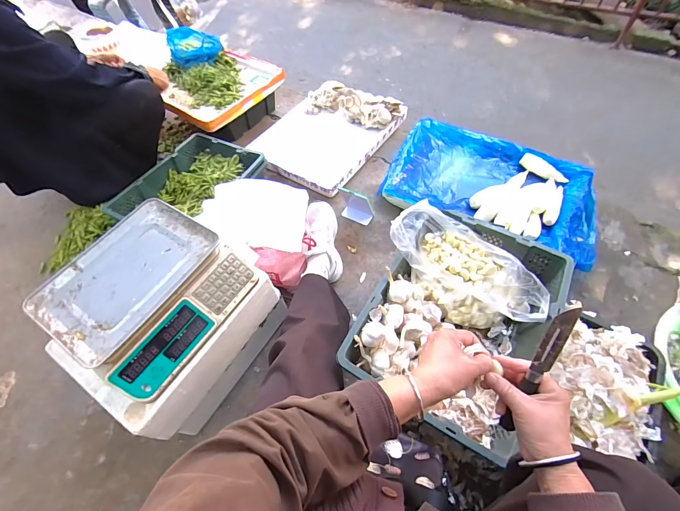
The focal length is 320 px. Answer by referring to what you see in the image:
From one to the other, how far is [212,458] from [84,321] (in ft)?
1.632

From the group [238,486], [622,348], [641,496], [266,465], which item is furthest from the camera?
[622,348]

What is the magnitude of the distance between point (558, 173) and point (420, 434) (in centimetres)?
99.9

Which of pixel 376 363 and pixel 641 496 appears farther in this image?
pixel 376 363

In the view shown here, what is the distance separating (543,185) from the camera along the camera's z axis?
3.701 ft

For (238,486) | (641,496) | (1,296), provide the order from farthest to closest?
(1,296), (641,496), (238,486)

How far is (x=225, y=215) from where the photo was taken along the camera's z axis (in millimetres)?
887

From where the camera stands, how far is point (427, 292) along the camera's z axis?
30.43 inches

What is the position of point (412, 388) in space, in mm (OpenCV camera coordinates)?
(82, 151, 366)

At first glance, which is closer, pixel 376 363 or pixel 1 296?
pixel 376 363

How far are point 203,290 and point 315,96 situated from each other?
1.166m

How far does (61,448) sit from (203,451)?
84.7 centimetres

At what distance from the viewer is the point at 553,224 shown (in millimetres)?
1057

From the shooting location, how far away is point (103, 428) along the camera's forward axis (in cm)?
84.5

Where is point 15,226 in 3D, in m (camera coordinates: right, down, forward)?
(-1.291, -0.115, 1.284)

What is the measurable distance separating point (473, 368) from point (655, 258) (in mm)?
1076

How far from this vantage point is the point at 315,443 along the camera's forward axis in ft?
1.026

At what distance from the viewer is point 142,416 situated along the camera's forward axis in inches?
23.87

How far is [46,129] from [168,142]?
0.461 m

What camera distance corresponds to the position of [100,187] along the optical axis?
1145 mm

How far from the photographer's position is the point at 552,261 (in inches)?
29.47

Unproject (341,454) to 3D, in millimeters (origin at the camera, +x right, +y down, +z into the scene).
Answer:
(2, 204, 331)
